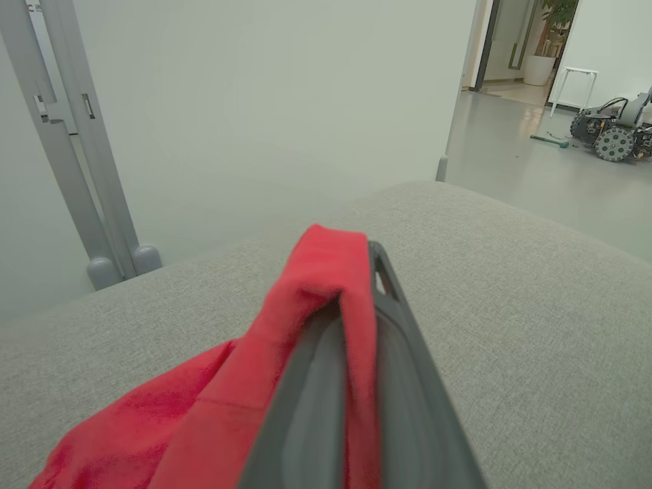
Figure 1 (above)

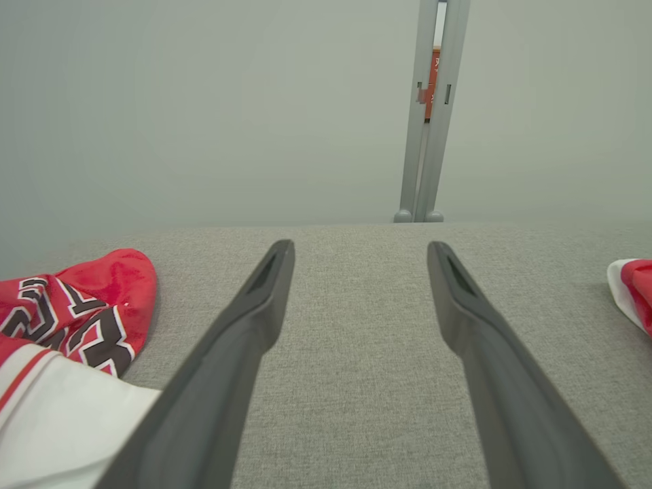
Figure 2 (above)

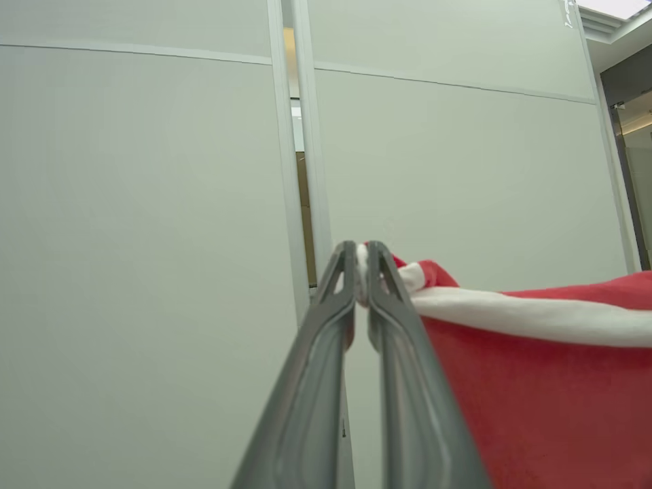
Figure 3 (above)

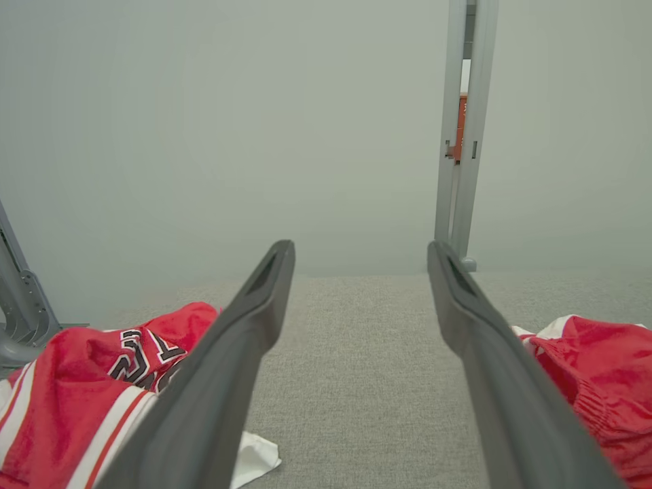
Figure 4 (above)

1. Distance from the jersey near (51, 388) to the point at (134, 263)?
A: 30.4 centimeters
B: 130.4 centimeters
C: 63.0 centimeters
C
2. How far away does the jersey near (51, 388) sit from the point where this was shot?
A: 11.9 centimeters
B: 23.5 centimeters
B
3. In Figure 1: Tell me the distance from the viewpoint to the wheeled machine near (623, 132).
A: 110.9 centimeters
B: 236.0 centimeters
B
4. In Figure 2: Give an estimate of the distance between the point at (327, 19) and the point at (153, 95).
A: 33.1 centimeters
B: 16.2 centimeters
A
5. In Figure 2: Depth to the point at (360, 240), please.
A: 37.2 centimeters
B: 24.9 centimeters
A
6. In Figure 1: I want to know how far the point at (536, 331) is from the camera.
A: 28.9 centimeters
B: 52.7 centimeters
A
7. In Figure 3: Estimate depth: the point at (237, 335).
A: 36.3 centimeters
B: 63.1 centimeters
B
